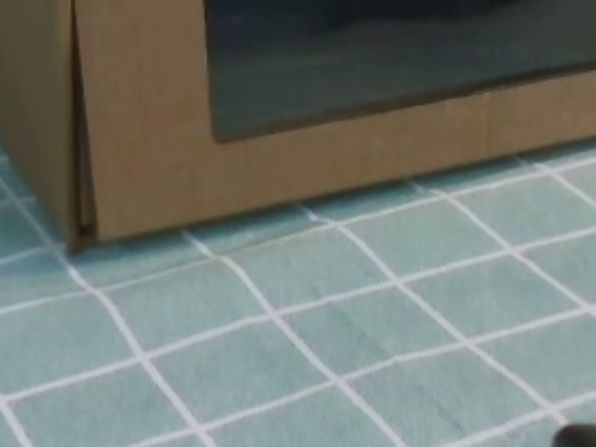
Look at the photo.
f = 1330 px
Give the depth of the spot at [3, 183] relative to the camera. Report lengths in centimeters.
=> about 49.7 centimeters
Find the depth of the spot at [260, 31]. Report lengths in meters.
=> about 0.460 meters
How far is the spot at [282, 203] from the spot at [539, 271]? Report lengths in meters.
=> about 0.092 meters
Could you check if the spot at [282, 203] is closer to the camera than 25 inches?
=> yes
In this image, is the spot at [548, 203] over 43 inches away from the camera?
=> no
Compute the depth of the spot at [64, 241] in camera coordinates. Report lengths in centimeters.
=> about 45.5 centimeters
